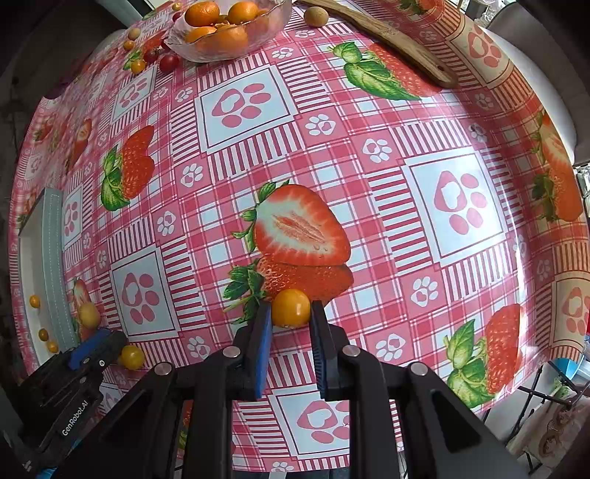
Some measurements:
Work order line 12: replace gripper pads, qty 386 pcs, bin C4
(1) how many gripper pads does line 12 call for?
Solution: Line 12 calls for 386 pcs.
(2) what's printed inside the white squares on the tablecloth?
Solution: Pink paw prints.
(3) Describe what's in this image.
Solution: A black robot gripper is positioned at a small round orange fruit on a table with a patterned cloth, with a bowl of orange fruit, a wooden utensil and a white tray near the edges.
(4) Is the yellow cherry tomato at (291, 308)'s width bigger than 0.038 meters? Return a boolean.
Solution: false
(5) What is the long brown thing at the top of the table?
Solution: It looks like a wooden spoon or spatula.
